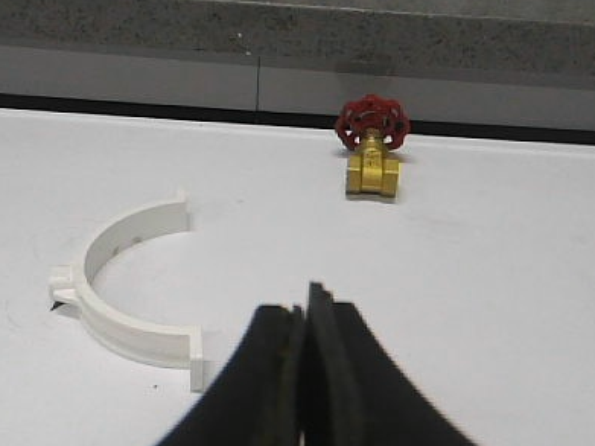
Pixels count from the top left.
Guess how far the valve is from the lens. (Unit: centimeters) Answer in JSON.
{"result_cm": 49.6}
What distance is point (292, 250) from the camera at in centimeters? Answer in JSON.
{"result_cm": 43.9}
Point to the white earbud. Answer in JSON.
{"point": null}
